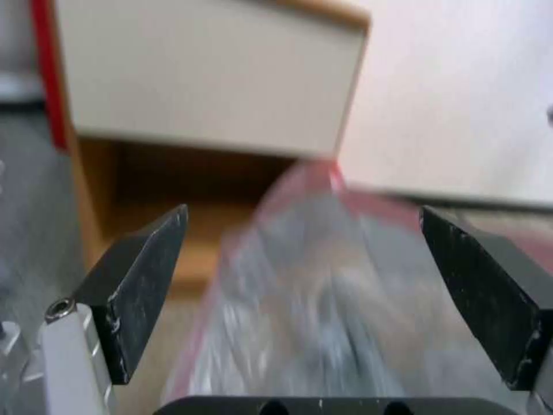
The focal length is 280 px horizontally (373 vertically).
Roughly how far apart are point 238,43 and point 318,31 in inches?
4.08

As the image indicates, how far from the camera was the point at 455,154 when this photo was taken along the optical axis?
0.985 meters

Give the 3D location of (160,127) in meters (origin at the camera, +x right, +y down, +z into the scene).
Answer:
(-0.148, -0.075, 0.358)

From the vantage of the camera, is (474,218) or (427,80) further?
(474,218)

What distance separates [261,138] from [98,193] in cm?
27.3

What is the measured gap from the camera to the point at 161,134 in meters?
0.363

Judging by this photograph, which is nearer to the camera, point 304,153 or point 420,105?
point 304,153

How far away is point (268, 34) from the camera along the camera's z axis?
0.346 metres

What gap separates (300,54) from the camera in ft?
1.200

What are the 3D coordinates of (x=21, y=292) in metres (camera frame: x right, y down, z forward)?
(-0.460, 0.117, 0.504)

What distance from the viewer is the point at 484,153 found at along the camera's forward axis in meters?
1.014

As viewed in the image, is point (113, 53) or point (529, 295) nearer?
point (529, 295)

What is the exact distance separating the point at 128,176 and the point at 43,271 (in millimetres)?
224

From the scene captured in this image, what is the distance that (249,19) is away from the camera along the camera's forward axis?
1.094 ft

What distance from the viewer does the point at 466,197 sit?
109.4cm

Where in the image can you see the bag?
(311, 299)

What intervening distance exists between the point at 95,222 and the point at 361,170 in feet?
2.445

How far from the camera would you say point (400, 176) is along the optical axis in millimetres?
969
